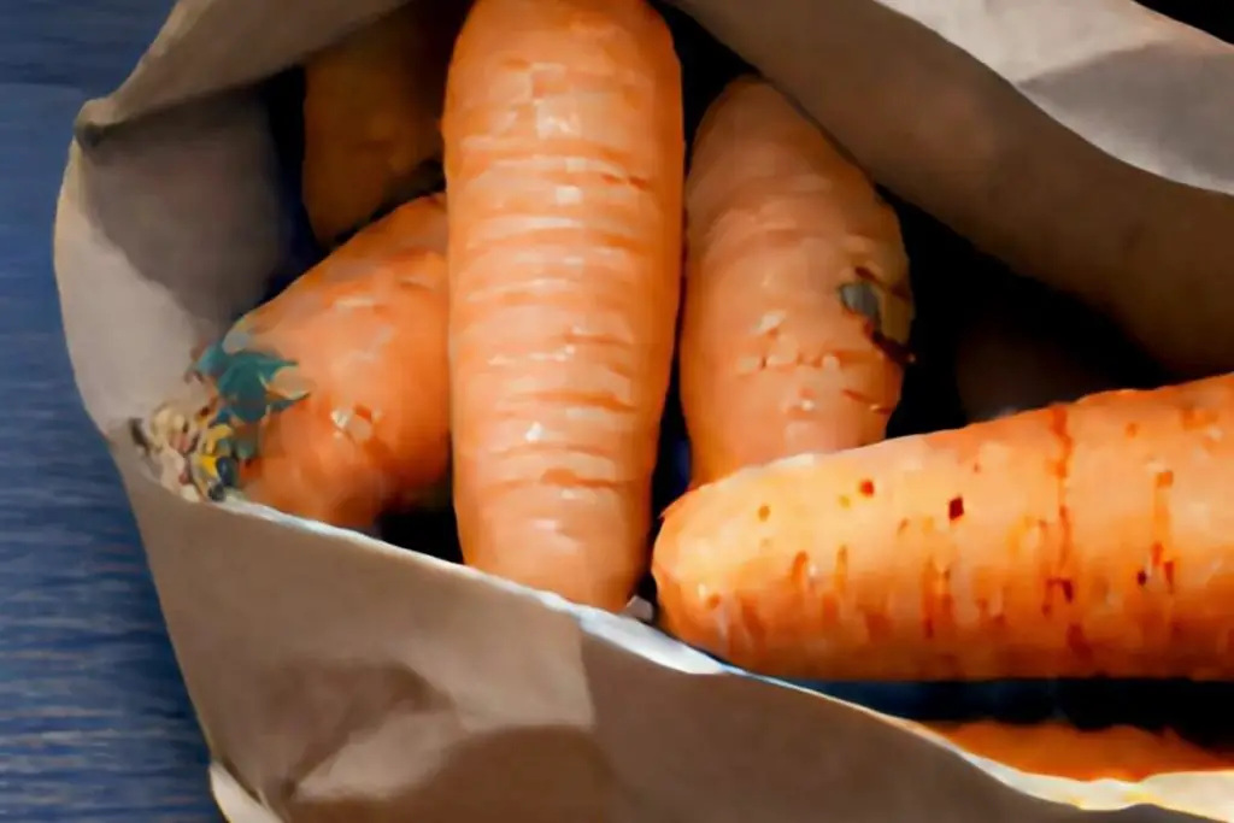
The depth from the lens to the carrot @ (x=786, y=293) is 33 centimetres.
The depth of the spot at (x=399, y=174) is 36 centimetres.
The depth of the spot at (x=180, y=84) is 33 centimetres.
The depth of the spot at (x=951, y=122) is 30 centimetres.
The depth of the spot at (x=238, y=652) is 32 centimetres.
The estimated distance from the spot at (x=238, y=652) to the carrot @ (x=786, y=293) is 11 centimetres.
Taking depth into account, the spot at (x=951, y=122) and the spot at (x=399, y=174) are 11 centimetres apart.
